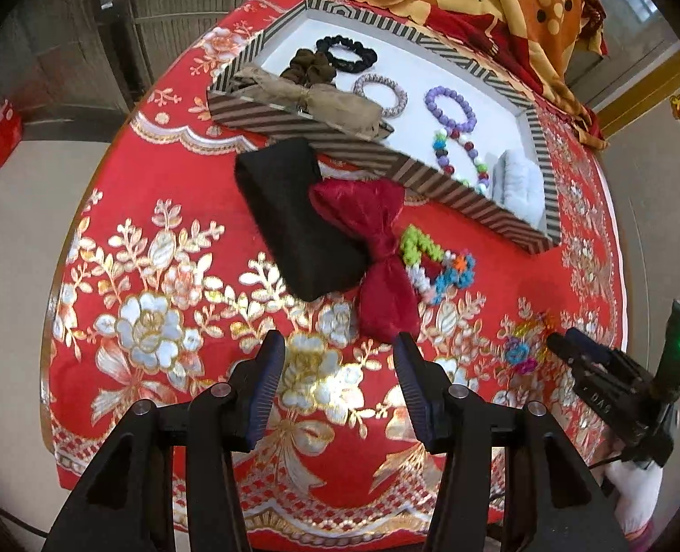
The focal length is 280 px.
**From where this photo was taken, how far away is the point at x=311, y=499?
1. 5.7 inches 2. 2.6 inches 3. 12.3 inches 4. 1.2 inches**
1. 5.7 inches

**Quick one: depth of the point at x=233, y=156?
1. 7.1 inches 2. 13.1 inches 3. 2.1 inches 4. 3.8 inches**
1. 7.1 inches

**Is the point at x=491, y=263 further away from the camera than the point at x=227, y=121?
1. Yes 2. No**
1. Yes

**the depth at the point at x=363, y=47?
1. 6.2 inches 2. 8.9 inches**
2. 8.9 inches

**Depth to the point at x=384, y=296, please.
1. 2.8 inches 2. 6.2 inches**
2. 6.2 inches

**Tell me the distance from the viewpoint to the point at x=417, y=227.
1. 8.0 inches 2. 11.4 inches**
1. 8.0 inches

